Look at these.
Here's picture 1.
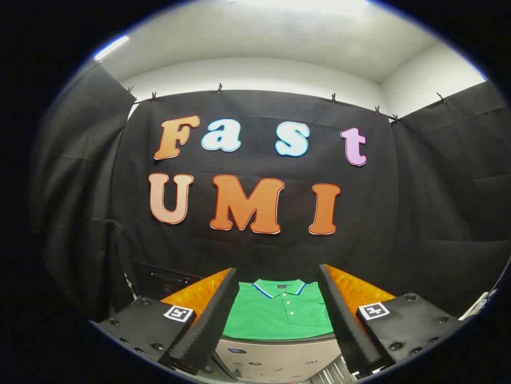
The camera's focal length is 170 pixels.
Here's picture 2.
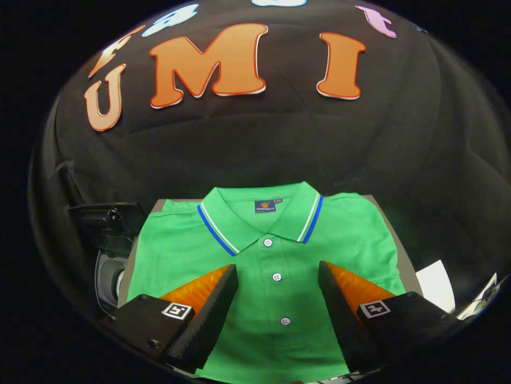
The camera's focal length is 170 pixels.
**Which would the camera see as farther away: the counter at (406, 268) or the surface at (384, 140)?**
surface at (384, 140)

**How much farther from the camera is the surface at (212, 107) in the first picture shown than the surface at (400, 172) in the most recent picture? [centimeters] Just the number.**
43.8

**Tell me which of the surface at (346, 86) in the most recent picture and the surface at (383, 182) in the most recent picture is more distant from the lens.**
surface at (383, 182) in the most recent picture

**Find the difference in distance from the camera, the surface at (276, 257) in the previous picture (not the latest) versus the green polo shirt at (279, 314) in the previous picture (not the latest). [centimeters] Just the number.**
51.0

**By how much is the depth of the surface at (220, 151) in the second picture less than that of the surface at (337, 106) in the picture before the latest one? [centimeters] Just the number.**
46.8

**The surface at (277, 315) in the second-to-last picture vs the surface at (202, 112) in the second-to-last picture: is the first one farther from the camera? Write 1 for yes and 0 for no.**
0

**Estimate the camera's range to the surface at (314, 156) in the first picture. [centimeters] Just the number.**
102.5

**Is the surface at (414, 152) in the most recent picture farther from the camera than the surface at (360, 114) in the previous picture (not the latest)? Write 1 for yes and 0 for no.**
0

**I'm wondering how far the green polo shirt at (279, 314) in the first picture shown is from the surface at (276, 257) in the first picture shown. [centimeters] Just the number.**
51.5

